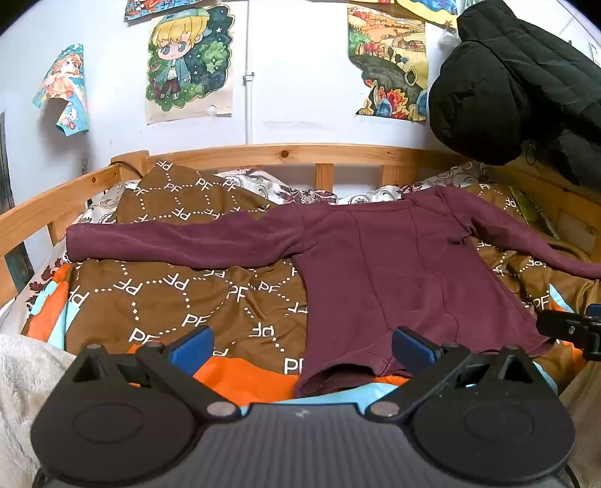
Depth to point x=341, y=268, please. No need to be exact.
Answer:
46 centimeters
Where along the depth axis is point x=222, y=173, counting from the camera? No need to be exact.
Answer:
65 centimeters
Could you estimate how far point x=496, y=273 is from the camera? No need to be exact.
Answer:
42 centimeters
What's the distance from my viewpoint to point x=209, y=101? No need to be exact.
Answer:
64 centimeters
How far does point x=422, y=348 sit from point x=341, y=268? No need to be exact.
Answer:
36 centimeters
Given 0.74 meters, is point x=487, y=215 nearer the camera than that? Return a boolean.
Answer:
true
